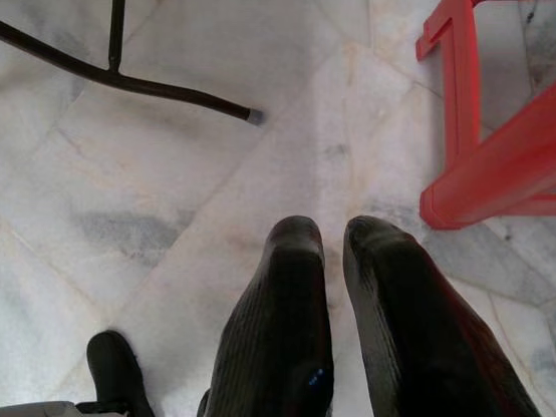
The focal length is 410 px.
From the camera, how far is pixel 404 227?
65.9cm

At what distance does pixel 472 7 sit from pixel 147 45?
1.807 feet

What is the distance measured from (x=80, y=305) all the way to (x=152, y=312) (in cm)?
12.5

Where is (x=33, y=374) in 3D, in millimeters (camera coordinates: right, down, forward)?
(-401, 272, 664)

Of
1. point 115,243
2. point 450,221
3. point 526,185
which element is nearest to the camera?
point 526,185

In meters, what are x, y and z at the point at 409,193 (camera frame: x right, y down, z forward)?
(0.217, -0.024, 0.665)

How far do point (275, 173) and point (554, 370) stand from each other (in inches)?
20.81

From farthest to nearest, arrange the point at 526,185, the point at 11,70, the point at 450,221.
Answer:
1. the point at 11,70
2. the point at 450,221
3. the point at 526,185

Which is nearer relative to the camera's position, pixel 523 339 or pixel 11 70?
pixel 523 339

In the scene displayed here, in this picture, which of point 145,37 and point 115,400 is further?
point 145,37

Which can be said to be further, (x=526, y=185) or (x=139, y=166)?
(x=139, y=166)

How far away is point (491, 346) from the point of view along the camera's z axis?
0.209 ft

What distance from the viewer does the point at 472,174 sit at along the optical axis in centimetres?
48.8

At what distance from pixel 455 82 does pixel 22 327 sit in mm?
781

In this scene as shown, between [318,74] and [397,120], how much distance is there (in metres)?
0.161

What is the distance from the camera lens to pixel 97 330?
0.665 m

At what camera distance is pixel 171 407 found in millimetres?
635

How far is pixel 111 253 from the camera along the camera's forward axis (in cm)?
68.5

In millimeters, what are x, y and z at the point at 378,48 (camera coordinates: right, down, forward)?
(179, -283, 714)

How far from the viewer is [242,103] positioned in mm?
716

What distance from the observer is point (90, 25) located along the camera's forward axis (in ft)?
2.540

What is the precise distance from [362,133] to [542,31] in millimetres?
357

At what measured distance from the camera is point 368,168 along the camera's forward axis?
2.223ft
